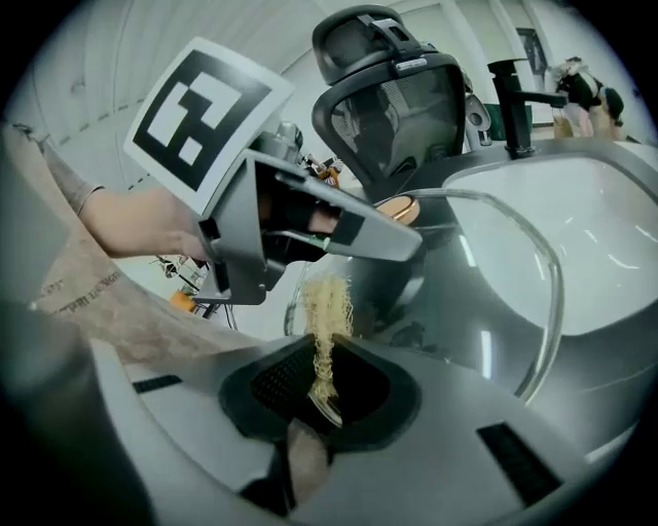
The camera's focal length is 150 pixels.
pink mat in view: no
farther one between point x=361, y=191 and point x=437, y=311: point x=361, y=191
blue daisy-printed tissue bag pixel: no blue daisy-printed tissue bag in view
yellowish fibre scrubber in view: yes
